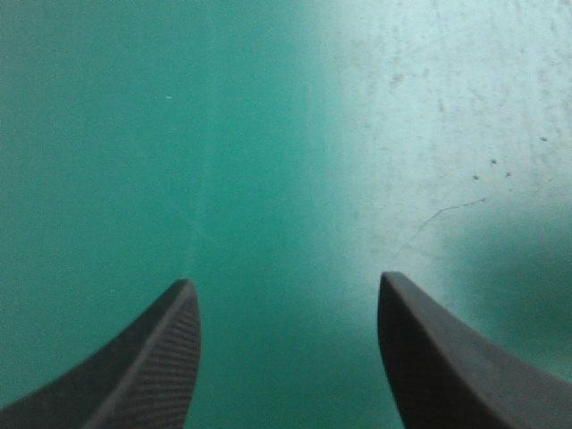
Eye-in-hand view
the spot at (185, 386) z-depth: 10.4cm
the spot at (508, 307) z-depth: 22.9cm
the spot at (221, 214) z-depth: 27.8cm
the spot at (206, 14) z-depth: 33.4cm
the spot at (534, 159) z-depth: 24.9cm
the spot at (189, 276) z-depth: 26.9cm
